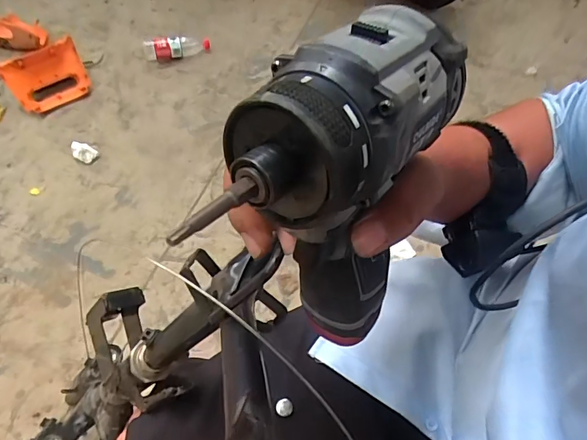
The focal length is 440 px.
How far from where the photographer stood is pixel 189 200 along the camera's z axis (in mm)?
1241

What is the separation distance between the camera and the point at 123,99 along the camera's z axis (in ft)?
4.65

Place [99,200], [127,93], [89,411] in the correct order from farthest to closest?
[127,93]
[99,200]
[89,411]

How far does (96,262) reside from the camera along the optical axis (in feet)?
3.66

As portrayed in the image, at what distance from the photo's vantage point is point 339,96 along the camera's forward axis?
0.14 meters

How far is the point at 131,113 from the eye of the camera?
53.17 inches

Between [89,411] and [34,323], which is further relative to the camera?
[34,323]

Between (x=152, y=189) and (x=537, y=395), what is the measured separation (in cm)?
111.4

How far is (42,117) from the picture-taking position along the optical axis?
1.35m

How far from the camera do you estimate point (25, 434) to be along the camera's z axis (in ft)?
2.89

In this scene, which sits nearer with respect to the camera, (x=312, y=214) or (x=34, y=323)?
(x=312, y=214)

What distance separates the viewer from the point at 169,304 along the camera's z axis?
1.03 m

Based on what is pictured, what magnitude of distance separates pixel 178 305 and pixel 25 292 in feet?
1.26

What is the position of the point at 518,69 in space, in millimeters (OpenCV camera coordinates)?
(759, -506, 1540)

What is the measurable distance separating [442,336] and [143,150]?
1.08 meters

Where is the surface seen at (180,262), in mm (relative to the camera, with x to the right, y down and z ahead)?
(-289, 111, 1100)

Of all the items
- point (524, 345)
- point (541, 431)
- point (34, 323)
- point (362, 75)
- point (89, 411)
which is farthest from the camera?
point (34, 323)

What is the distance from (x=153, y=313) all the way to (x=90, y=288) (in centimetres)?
17.6

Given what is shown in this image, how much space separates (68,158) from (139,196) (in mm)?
261

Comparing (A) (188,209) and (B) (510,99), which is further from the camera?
(B) (510,99)

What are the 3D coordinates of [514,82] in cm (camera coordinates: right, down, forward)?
(73.1, -45.2, 150.5)

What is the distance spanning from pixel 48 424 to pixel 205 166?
83.2 centimetres

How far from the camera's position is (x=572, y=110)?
342 mm
